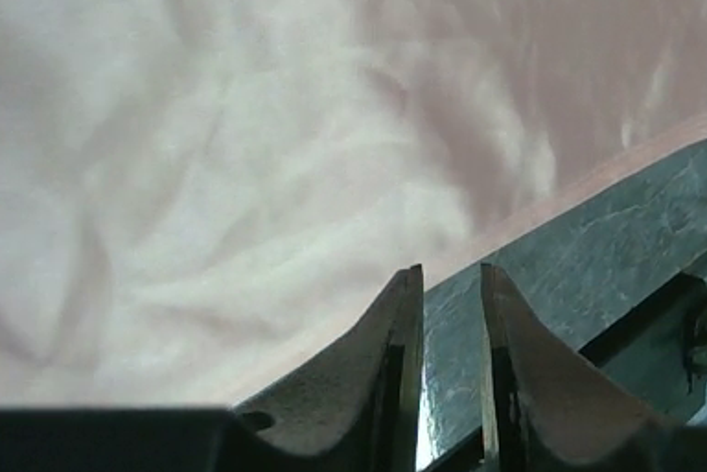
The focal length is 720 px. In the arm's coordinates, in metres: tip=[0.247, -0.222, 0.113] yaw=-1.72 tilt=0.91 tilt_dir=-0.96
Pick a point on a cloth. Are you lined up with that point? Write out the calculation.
Cloth: pixel (240, 32)
Going straight down, the gripper lands at: (219, 180)
Gap right in the picture ≈ 0.010 m
Gap up in the picture ≈ 0.045 m
Picture right, in the arm's axes = (cos(yaw), sin(yaw)) = (cos(-1.72), sin(-1.72)) = (-0.149, -0.989)
Picture up, in the arm's axes = (-sin(yaw), cos(yaw)) = (0.989, -0.149)
Move = gap right × picture right + gap up × picture up = 0.010 × (-0.149, -0.989) + 0.045 × (0.989, -0.149) = (0.043, -0.017) m
Target = tip + move = (0.247, -0.222) + (0.043, -0.017) = (0.290, -0.239) m
Length of the move = √(0.043² + (-0.017)²) = 0.046 m
Lined up (within 0.02 m)? 0.046 ≥ 0.02, so no
